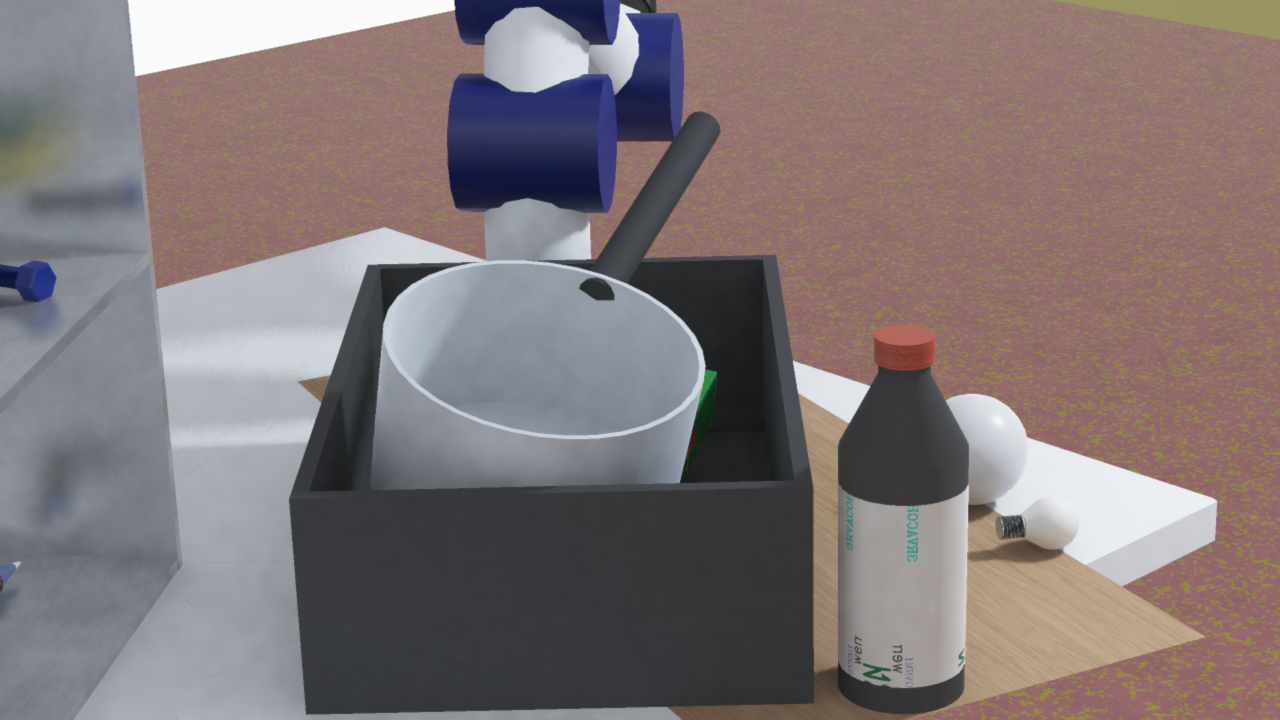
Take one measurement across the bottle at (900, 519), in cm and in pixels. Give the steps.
Actual size ≈ 6.4 cm
Opposite edges: (838, 519), (967, 519)
Size in pixels = 967 − 838 = 129 px
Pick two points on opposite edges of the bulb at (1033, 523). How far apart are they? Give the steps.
Actual size ≈ 4.7 cm
Opposite edges: (996, 523), (1078, 523)
Size in pixels = 1078 − 996 = 82 px
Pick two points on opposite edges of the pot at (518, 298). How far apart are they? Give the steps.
Actual size ≈ 14.4 cm
Opposite edges: (404, 291), (669, 309)
Size in pixels = √((669 − 404)² + (309 − 291)²) = 266 px
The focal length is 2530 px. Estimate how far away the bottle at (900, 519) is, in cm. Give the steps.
Distance from the camera = focal length × actual size ÷ size in pixels = 2530 × 6.4 ÷ 129 = 125.5 cm
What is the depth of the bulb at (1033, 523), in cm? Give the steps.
Distance from the camera = focal length × actual size ÷ size in pixels = 2530 × 4.7 ÷ 82 = 145.0 cm
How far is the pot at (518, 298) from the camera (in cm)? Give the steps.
Distance from the camera = focal length × actual size ÷ size in pixels = 2530 × 14.4 ÷ 266 = 137.0 cm
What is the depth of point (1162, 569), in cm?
350.2
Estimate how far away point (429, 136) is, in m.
5.798
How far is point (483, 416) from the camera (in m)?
1.424
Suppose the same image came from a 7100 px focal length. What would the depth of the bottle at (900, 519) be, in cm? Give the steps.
Distance from the camera = focal length × actual size ÷ size in pixels = 7100 × 6.4 ÷ 129 = 352.2 cm
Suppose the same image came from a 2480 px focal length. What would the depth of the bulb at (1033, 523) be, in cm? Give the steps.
Distance from the camera = focal length × actual size ÷ size in pixels = 2480 × 4.7 ÷ 82 = 142.1 cm
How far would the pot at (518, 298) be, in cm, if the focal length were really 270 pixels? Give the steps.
Distance from the camera = focal length × actual size ÷ size in pixels = 270 × 14.4 ÷ 266 = 14.6 cm
